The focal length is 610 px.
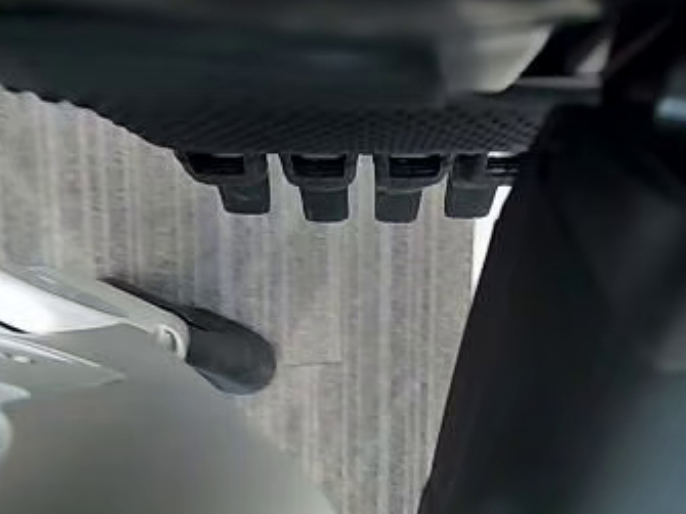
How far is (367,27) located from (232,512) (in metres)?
0.060

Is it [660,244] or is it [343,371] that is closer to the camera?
[660,244]

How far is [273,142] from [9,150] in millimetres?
551

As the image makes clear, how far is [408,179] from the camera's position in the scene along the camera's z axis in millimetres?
113

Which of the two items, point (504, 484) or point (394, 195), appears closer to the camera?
point (504, 484)

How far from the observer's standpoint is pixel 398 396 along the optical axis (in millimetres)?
657

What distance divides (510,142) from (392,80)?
2.4 cm

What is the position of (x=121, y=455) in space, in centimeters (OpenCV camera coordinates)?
(-3.3, 2.9, 8.9)

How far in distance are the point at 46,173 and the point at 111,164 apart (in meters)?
0.056

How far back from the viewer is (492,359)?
65 mm

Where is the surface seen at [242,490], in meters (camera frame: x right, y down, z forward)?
(-0.014, 0.033, 0.083)

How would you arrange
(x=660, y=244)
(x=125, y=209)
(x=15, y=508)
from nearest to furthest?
(x=660, y=244) < (x=15, y=508) < (x=125, y=209)

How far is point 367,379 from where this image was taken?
2.119 feet

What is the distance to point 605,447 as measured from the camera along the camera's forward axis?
4.9 cm

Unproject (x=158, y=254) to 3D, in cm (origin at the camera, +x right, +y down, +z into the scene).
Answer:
(-17.5, -0.1, 58.8)

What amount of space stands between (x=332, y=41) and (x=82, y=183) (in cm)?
56.7

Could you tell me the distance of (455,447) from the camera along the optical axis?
0.069 m

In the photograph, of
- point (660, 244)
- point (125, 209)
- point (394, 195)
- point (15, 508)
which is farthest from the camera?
point (125, 209)

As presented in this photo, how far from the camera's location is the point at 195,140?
0.286ft

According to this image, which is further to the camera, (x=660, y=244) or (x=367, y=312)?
(x=367, y=312)

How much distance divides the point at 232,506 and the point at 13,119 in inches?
22.42

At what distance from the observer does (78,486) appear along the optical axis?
0.256 ft

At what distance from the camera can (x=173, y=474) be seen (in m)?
0.085
